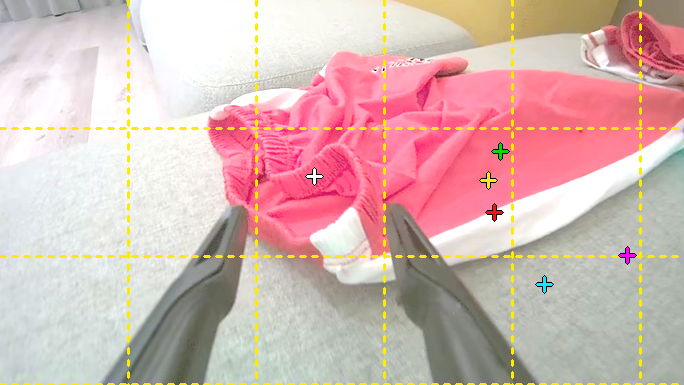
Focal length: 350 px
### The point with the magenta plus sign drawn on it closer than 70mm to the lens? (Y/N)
N

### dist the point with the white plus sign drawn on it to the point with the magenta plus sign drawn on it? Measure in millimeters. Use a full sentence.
As the crow flies, the point with the white plus sign drawn on it to the point with the magenta plus sign drawn on it is 156mm.

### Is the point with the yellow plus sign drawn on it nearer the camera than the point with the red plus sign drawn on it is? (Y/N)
N

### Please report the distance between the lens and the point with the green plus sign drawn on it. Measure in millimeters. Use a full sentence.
The z-distance from the camera to the point with the green plus sign drawn on it is 209mm.

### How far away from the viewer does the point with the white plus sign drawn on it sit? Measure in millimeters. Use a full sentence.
The point with the white plus sign drawn on it sits 179mm from the camera.

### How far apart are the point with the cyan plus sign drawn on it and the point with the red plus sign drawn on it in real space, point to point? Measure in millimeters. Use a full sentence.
The actual distance between the point with the cyan plus sign drawn on it and the point with the red plus sign drawn on it is close to 38mm.

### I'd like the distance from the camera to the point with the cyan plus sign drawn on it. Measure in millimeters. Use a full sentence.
The image puts the point with the cyan plus sign drawn on it at a depth of 160mm.

